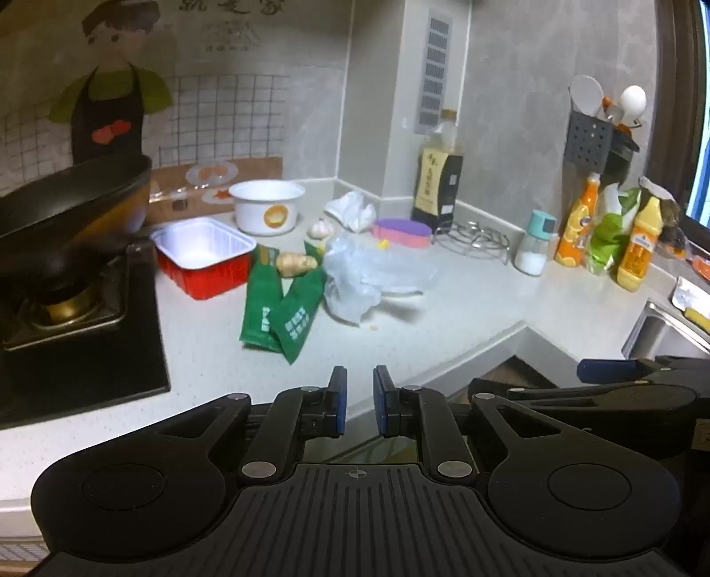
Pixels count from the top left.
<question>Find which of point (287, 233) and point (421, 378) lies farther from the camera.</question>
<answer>Point (287, 233).</answer>
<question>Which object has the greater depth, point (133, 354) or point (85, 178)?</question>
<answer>Point (85, 178).</answer>
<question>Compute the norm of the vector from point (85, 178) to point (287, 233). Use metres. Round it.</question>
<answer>~0.40 m.</answer>
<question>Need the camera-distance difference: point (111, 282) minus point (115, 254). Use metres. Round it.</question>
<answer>~0.06 m.</answer>
